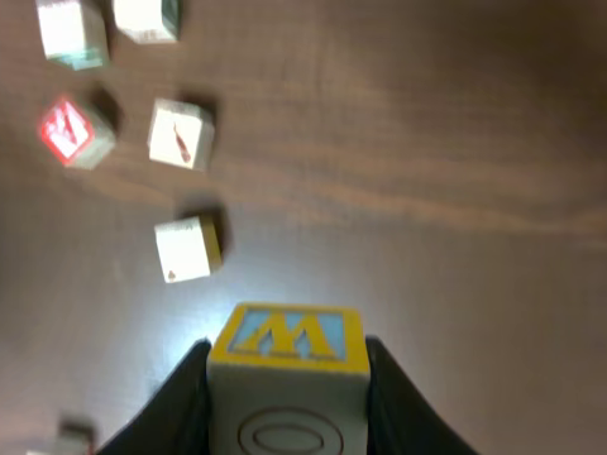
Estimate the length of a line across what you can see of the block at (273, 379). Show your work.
Real size ≈ 3.0 cm
Edge pixels: (208, 379), (368, 379)
Size in pixels = 368 − 208 = 160 px
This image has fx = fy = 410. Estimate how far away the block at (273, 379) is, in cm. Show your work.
Distance from the camera = focal length × real size ÷ size in pixels = 410 × 3.0 ÷ 160 = 7.7 cm
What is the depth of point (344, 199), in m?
0.273
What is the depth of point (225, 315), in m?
0.290
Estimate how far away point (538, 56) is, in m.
0.251
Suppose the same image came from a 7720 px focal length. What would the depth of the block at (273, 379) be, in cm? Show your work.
Distance from the camera = focal length × real size ÷ size in pixels = 7720 × 3.0 ÷ 160 = 144.8 cm
